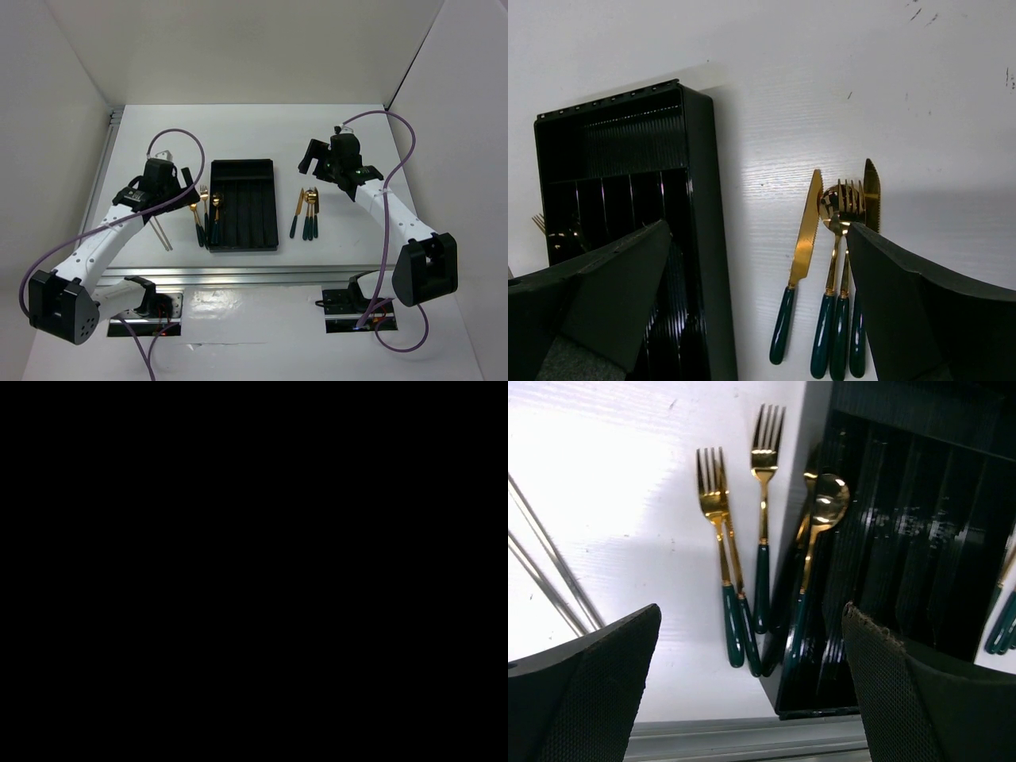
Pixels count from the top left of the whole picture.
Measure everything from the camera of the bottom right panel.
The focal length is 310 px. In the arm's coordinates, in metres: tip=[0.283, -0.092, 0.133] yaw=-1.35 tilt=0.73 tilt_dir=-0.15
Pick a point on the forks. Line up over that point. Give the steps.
Forks: pixel (763, 461)
Going straight down, the gripper lands at: (709, 564)
Offset right in the image ≈ 0.046 m
Offset up in the image ≈ 0.086 m
Image right, in the arm's axes = (cos(yaw), sin(yaw)) = (cos(-1.35), sin(-1.35)) = (0.219, -0.976)
Image up, in the arm's axes = (-sin(yaw), cos(yaw)) = (0.976, 0.219)
Move = offset right × image right + offset up × image up = 0.046 × (0.219, -0.976) + 0.086 × (0.976, 0.219) = (0.094, -0.026) m
Goal = tip + move = (0.283, -0.092) + (0.094, -0.026) = (0.377, -0.118) m
Length of the move = √(0.094² + (-0.026)²) = 0.098 m
Lined up already (within 0.02 m)? 0.098 ≥ 0.02, so no
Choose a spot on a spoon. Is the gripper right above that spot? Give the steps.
Spoon: pixel (830, 500)
Going straight down, the gripper lands at: (709, 564)
Offset right in the image ≈ 0.088 m
Offset up in the image ≈ 0.054 m
Image right, in the arm's axes = (cos(yaw), sin(yaw)) = (cos(-1.35), sin(-1.35)) = (0.219, -0.976)
Image up, in the arm's axes = (-sin(yaw), cos(yaw)) = (0.976, 0.219)
Move = offset right × image right + offset up × image up = 0.088 × (0.219, -0.976) + 0.054 × (0.976, 0.219) = (0.072, -0.074) m
Goal = tip + move = (0.283, -0.092) + (0.072, -0.074) = (0.355, -0.166) m
Length of the move = √(0.072² + (-0.074)²) = 0.103 m
Lined up (within 0.02 m)? 0.103 ≥ 0.02, so no
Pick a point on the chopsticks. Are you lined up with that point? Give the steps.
Chopsticks: pixel (554, 557)
Going straight down, the gripper lands at: (709, 564)
Offset right in the image ≈ -0.115 m
Offset up in the image ≈ 0.011 m
Image right, in the arm's axes = (cos(yaw), sin(yaw)) = (cos(-1.35), sin(-1.35)) = (0.219, -0.976)
Image up, in the arm's axes = (-sin(yaw), cos(yaw)) = (0.976, 0.219)
Move = offset right × image right + offset up × image up = -0.115 × (0.219, -0.976) + 0.011 × (0.976, 0.219) = (-0.014, 0.115) m
Goal = tip + move = (0.283, -0.092) + (-0.014, 0.115) = (0.269, 0.023) m
Length of the move = √((-0.014)² + 0.115²) = 0.116 m
Lined up (within 0.02 m)? 0.116 ≥ 0.02, so no
